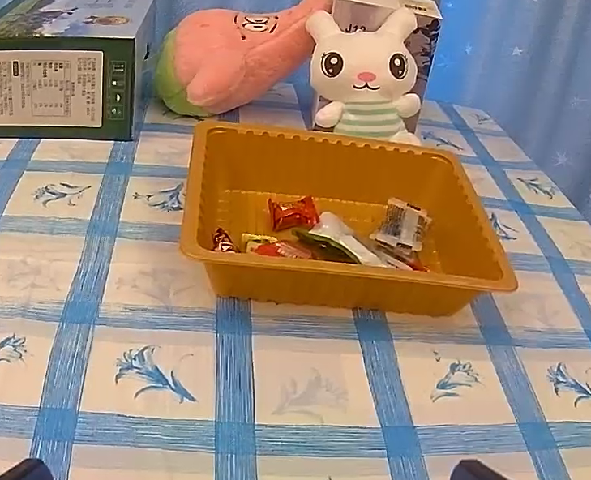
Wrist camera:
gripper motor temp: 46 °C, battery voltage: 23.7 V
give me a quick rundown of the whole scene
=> A yellow-brown plastic tray holding several small wrapped packets sits on a blue and white floral cloth. Behind it are a white plush rabbit, a pink and green plush and some boxes, with a blue curtain in the background.
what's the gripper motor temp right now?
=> The gripper motor is at 46 °C.
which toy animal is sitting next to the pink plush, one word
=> Rabbit
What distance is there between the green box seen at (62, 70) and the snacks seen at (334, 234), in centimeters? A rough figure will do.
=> About 36 cm apart.
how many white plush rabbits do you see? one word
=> One
